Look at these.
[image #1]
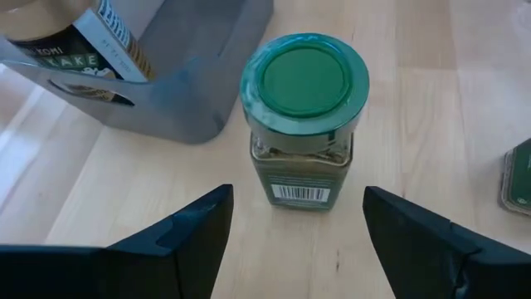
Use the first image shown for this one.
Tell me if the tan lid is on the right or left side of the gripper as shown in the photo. left
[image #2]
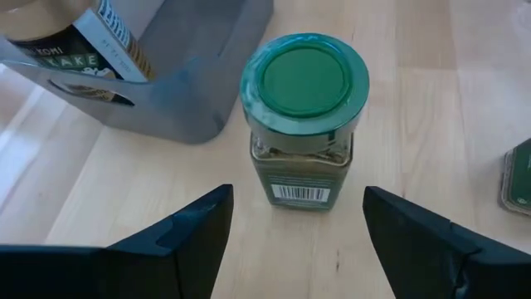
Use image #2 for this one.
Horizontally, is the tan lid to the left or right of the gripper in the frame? left
